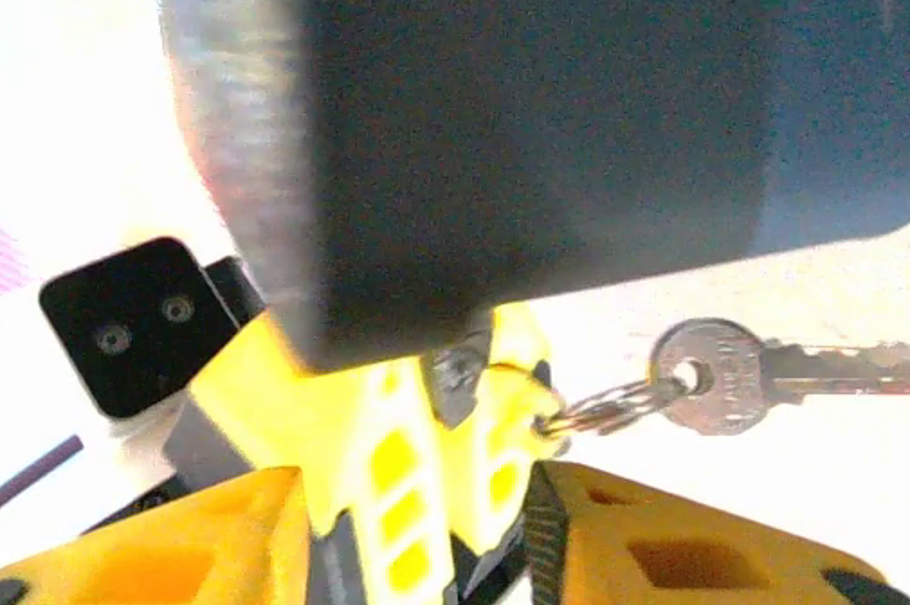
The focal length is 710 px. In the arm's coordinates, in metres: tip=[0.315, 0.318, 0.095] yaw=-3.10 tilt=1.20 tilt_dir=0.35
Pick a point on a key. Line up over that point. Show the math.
Key: at (804, 375)
Where the gripper would land: (878, 317)
Offset right in the picture ~ -0.006 m
Offset up in the picture ~ -0.023 m
Picture right, in the arm's axes = (cos(yaw), sin(yaw)) = (cos(-3.10), sin(-3.10)) = (-0.999, -0.042)
Picture up, in the arm's axes = (-sin(yaw), cos(yaw)) = (0.042, -0.999)
Move = offset right * picture right + offset up * picture up = -0.006 * (-0.999, -0.042) + (-0.023) * (0.042, -0.999) = (0.005, 0.023) m
New position = tip + move = (0.315, 0.318) + (0.005, 0.023) = (0.320, 0.341) m
Length of the move = sqrt(0.005**2 + 0.023**2) = 0.024 m
Already lined up (within 0.02 m)? 0.024 >= 0.02, so no
